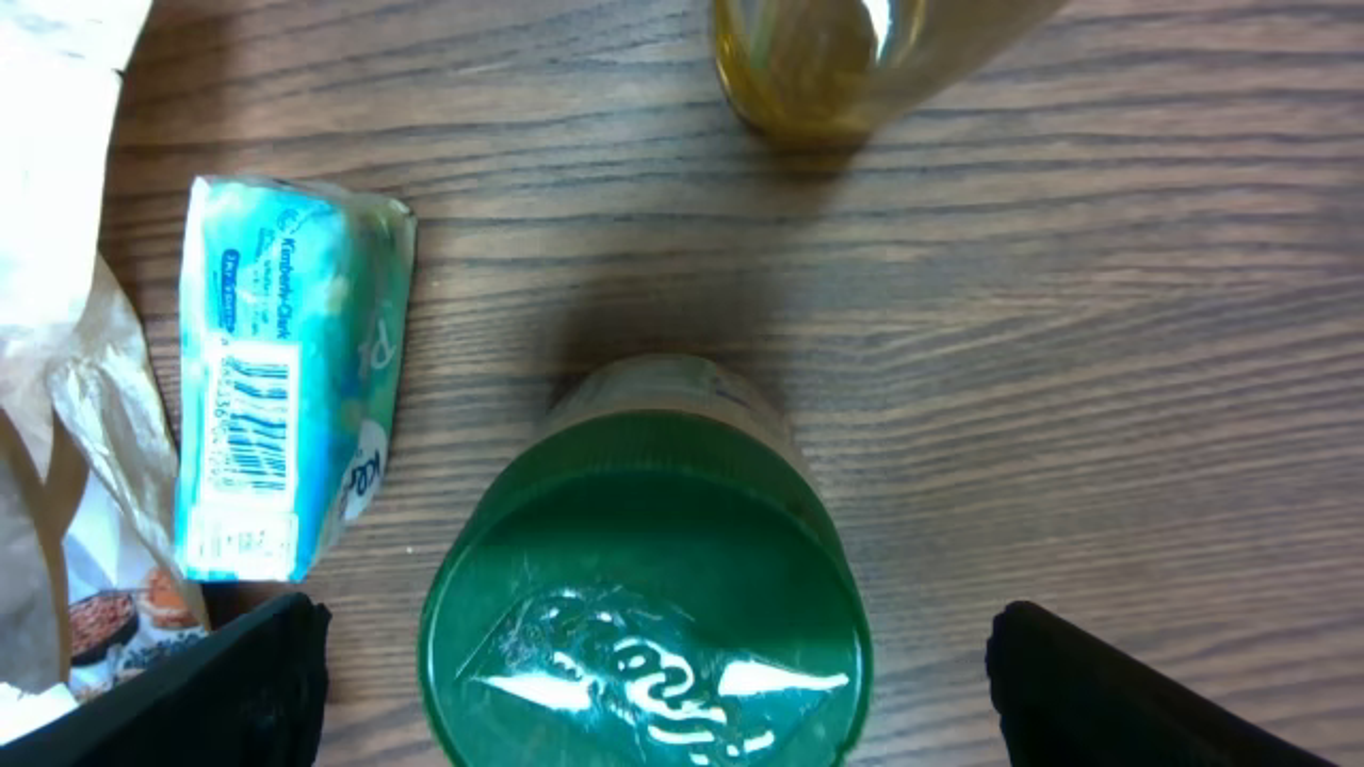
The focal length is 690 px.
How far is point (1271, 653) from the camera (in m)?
0.186
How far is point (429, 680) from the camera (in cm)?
9.8
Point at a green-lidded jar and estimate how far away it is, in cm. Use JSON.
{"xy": [646, 638], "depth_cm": 9.6}
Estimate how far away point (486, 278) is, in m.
0.170
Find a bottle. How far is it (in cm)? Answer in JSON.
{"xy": [825, 62], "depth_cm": 10.5}
